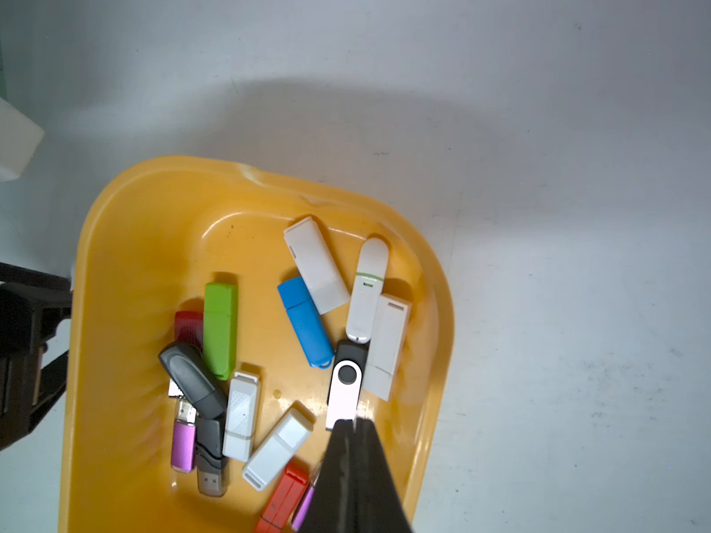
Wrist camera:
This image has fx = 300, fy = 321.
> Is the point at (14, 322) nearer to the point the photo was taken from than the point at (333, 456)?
no
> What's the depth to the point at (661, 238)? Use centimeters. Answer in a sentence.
The distance from the camera to the point at (661, 238) is 16.6 cm.
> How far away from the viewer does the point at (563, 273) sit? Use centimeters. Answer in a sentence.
By my estimate, the point at (563, 273) is 17.2 cm from the camera.
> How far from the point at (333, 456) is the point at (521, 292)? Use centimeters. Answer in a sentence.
Between the point at (521, 292) and the point at (333, 456), the distance is 14.3 cm.
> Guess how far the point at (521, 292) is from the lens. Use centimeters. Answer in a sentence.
The photo places the point at (521, 292) at a depth of 17.4 cm.
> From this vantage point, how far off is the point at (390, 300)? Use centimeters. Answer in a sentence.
The camera depth at the point at (390, 300) is 16.9 cm.
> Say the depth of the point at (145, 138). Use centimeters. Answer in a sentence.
From the lens, the point at (145, 138) is about 17.9 cm away.
